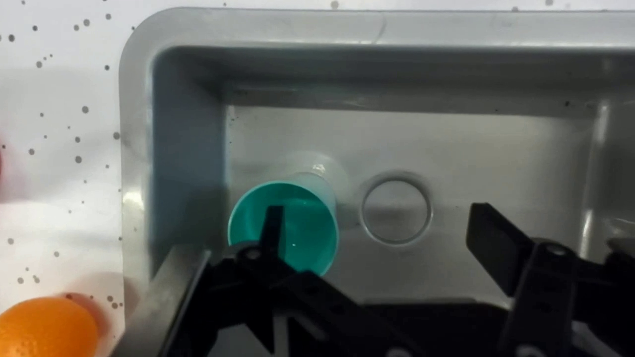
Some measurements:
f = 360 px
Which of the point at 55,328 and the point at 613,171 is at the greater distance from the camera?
point at 613,171

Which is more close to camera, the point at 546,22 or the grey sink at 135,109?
point at 546,22

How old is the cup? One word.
Unknown

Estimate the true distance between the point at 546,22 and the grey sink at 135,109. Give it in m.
0.164

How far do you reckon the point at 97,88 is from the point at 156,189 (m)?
0.050

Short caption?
Gripper above a cup in a toy-like sink

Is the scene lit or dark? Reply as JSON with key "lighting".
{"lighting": "lit"}

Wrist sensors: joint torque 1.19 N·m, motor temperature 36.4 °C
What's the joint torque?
The joint torque is 1.19 N·m.

